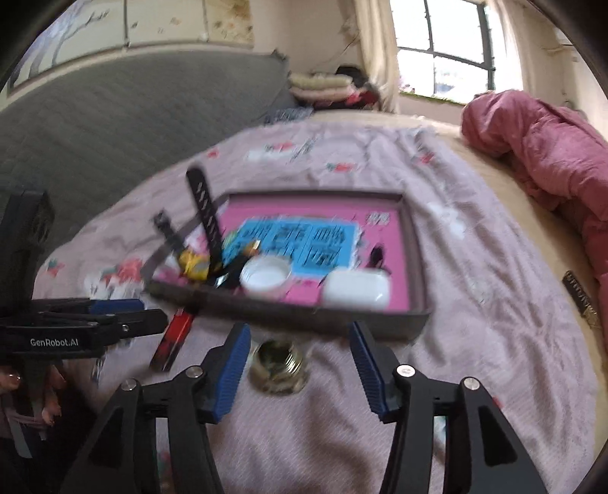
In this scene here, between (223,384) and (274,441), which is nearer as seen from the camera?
(223,384)

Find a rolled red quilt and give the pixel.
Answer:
(550,159)

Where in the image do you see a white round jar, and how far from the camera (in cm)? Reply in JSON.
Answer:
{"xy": [264, 275], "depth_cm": 23.5}

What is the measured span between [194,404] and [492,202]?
558mm

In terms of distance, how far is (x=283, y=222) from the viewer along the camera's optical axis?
0.336m

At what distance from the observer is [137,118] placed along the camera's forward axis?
1.799 ft

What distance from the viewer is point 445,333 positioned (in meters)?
0.164

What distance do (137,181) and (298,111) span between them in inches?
46.75

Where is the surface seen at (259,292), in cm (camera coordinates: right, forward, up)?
(-3.9, 21.1, -2.4)

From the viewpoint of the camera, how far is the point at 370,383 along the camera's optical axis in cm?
8.0

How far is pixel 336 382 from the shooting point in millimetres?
163

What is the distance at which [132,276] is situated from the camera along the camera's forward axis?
274 millimetres

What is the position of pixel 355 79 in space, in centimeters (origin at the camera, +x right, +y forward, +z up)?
(55.2, 179.1, 191.7)

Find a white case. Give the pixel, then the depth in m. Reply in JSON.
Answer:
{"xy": [357, 290], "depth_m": 0.190}

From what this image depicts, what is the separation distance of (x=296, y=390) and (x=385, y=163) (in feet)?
1.723

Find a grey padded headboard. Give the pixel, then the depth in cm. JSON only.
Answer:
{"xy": [133, 114], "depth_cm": 52.6}

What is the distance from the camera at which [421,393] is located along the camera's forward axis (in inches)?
2.43

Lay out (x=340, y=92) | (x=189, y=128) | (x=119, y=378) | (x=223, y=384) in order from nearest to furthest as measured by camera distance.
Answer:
(x=223, y=384), (x=119, y=378), (x=189, y=128), (x=340, y=92)

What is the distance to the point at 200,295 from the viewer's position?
20.6 cm

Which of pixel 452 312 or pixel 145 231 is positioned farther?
pixel 145 231

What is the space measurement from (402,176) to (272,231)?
319 millimetres

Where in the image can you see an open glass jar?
(279, 364)
